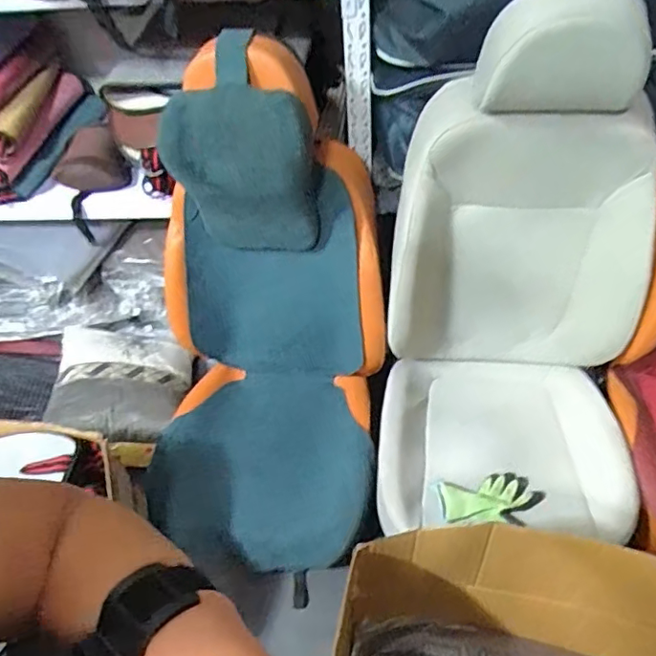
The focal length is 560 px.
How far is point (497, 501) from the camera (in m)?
1.05
